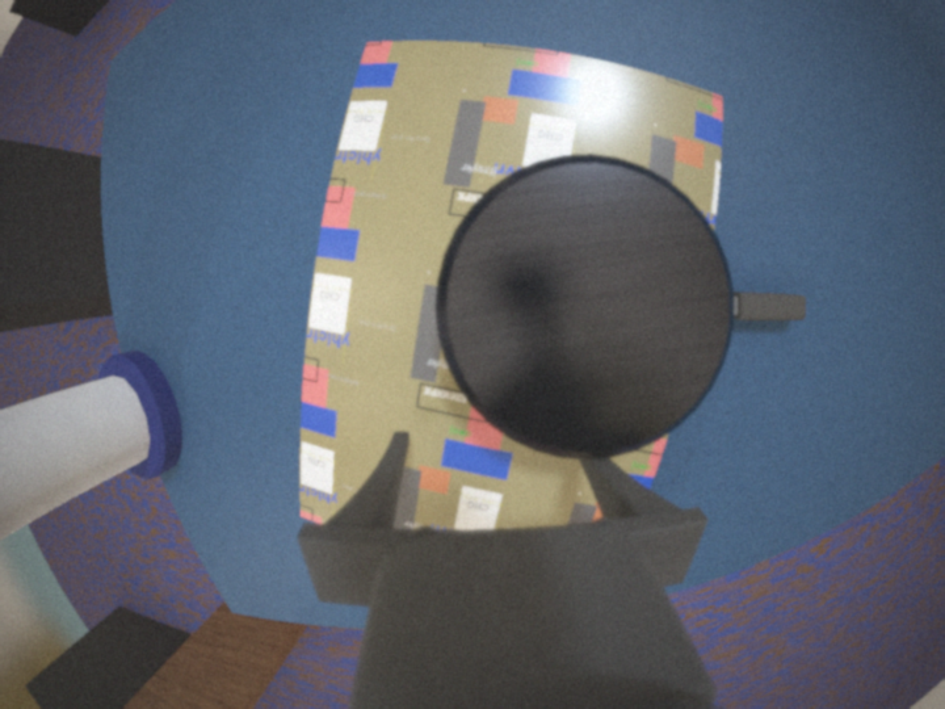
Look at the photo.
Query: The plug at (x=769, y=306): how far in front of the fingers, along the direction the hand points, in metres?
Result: about 0.013 m
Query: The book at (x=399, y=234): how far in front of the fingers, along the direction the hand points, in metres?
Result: about 0.019 m
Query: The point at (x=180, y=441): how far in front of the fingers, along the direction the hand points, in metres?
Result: about 0.067 m
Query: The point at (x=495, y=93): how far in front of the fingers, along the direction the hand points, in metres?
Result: about 0.019 m
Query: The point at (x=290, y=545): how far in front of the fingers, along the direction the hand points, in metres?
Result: about 0.050 m
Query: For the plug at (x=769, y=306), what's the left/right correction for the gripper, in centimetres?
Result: right 12.5 cm
